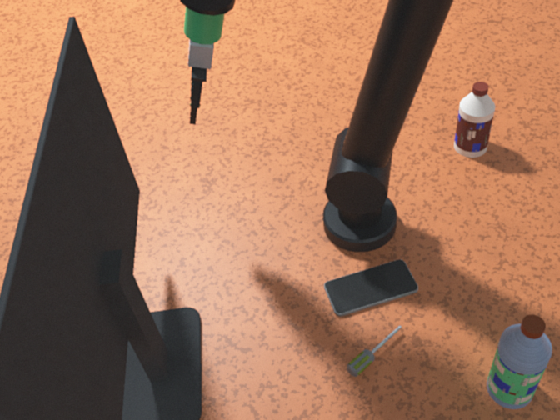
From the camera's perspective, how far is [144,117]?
4.900ft

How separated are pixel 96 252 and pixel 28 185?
0.19 m

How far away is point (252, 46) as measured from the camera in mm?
1651

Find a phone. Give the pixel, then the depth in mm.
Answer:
[370, 287], 1101 mm

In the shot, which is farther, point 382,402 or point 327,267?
point 327,267

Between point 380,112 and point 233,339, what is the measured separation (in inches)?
17.60

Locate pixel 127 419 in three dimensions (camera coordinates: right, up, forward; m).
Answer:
(-0.235, -0.322, 0.981)

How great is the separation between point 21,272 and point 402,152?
2.979 feet

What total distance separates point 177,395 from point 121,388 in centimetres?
15.8

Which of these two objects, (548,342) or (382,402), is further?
(382,402)

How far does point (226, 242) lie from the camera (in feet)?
3.98

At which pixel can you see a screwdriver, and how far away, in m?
(367, 357), 0.995 m

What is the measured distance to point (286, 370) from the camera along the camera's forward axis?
3.348 feet

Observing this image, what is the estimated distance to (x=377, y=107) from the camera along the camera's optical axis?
0.94m

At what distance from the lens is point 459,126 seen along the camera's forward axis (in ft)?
4.17

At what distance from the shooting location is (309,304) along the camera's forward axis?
1.10 meters

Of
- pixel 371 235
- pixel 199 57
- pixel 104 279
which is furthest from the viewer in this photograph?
pixel 371 235

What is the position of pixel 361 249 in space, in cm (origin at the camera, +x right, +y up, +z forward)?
(14.9, -7.3, 115.5)

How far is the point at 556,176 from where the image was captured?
124.6cm

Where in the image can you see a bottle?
(519, 362)
